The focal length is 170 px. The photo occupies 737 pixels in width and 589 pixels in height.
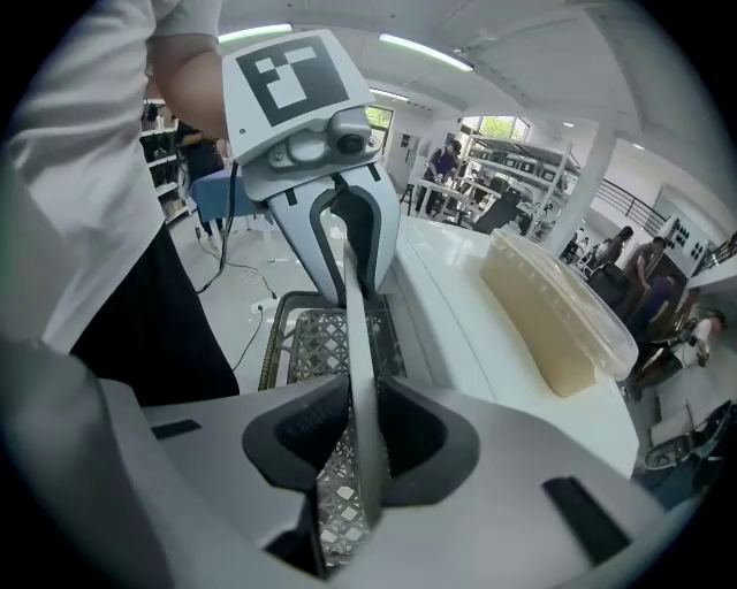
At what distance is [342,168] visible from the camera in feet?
0.38

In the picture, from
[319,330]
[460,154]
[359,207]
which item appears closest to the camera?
[359,207]

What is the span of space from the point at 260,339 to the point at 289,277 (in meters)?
0.62

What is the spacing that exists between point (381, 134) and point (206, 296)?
6791mm

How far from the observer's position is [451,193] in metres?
2.77

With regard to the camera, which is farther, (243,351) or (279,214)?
(243,351)

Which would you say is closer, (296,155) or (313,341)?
(296,155)

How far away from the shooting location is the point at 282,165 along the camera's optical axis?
102 mm

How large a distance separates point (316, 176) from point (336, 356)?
1.140 ft

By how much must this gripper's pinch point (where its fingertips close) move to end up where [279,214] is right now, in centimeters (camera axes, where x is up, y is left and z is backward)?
(10.8, 5.5, -0.2)

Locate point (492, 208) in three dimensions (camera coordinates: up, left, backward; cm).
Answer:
(109.2, -162.2, -185.3)

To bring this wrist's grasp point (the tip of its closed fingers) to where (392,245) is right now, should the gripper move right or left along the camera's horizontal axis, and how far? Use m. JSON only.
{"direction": "right", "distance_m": 0.026}

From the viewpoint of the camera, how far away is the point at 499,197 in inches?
82.00

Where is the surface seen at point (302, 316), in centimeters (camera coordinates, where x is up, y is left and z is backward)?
(-6.4, 17.1, -43.3)

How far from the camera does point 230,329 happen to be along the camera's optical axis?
0.99 meters

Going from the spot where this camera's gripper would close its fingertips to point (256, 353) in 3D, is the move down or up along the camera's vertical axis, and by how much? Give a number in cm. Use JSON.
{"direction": "down", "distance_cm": 32.5}

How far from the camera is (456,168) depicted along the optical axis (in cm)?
289.9

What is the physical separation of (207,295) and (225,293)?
0.555ft

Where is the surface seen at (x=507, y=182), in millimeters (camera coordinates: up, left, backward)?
(1729, -2184, -2013)

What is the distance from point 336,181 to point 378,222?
0.05 metres

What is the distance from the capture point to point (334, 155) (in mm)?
108

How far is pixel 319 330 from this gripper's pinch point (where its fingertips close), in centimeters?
32.9

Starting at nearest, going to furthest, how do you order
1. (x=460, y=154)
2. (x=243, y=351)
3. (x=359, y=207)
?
(x=359, y=207) < (x=243, y=351) < (x=460, y=154)

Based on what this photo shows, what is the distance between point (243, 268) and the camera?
4.678ft

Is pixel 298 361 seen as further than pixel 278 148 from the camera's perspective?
Yes

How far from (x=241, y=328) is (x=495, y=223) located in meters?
2.72

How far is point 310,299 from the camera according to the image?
474mm
